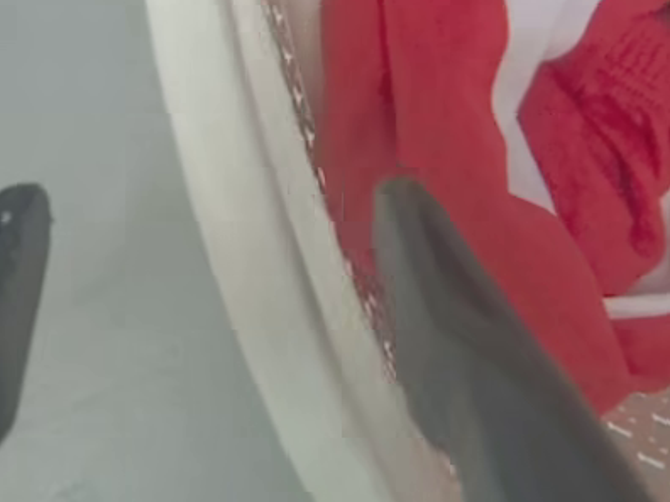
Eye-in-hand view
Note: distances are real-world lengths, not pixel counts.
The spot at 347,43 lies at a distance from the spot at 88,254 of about 0.119 meters.
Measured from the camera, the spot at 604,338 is 0.223 meters away.
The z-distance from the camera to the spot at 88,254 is 0.276 meters.
